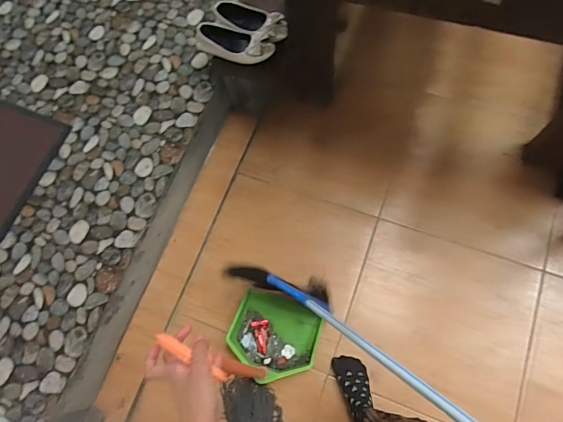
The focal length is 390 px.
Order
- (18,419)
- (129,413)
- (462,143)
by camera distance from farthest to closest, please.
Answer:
(462,143), (129,413), (18,419)

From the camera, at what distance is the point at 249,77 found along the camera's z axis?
1.215 meters

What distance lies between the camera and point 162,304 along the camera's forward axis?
1219 millimetres

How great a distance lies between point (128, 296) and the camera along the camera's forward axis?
1.148 meters

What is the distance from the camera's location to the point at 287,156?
4.480 feet

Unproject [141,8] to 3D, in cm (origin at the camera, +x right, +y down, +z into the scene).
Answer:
(-48.6, -70.5, 136.8)

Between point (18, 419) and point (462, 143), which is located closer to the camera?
point (18, 419)

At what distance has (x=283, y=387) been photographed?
111.4 centimetres

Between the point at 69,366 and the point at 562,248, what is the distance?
139.4 cm

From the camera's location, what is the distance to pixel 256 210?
130.7cm

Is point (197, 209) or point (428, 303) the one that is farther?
point (197, 209)

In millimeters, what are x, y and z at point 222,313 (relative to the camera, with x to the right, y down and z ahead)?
(-178, 308, 1186)

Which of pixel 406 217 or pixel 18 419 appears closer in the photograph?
pixel 18 419

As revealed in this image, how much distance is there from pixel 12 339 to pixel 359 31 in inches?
58.28

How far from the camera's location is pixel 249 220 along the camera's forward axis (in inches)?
50.94

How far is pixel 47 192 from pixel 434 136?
4.065 ft

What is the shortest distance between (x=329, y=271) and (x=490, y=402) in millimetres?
549

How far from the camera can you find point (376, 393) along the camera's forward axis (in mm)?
1058

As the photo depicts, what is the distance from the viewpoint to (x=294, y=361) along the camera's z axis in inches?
44.34

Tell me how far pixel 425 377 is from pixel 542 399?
292 millimetres

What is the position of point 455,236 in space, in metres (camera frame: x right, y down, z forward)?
(0.546, 0.081, 1.234)

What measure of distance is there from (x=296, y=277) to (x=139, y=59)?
34.62 inches

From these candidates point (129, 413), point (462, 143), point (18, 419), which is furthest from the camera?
point (462, 143)
